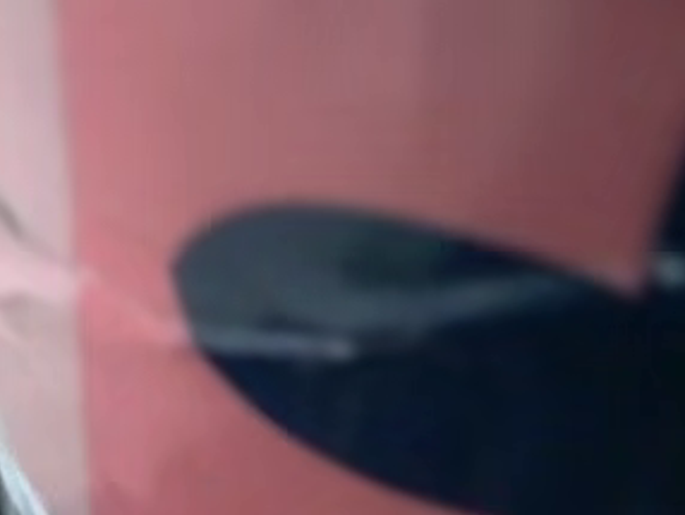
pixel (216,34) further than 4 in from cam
No
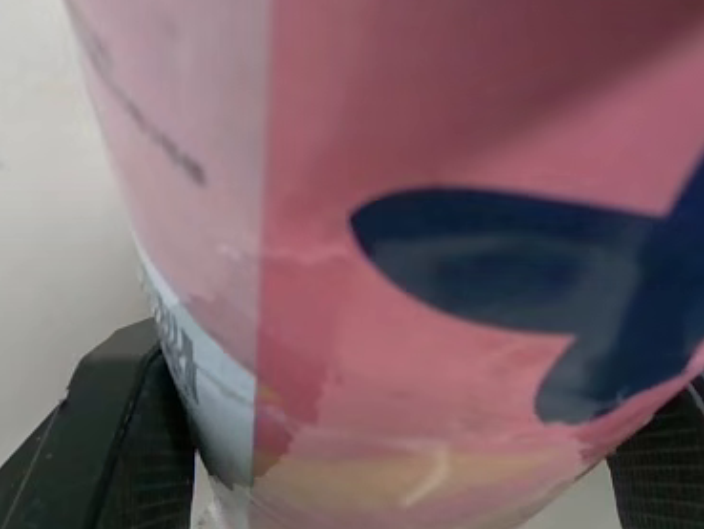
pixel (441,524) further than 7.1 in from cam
No
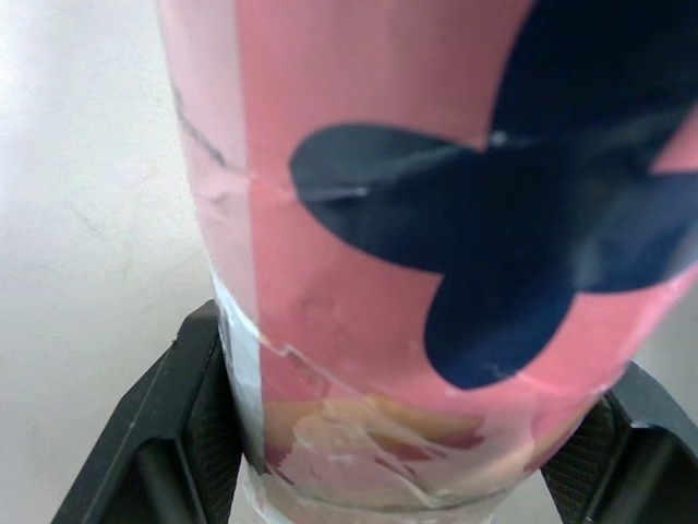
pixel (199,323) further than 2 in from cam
Yes
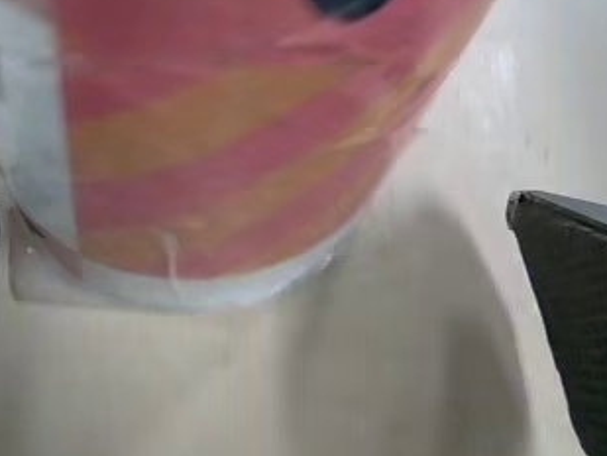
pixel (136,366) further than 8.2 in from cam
No
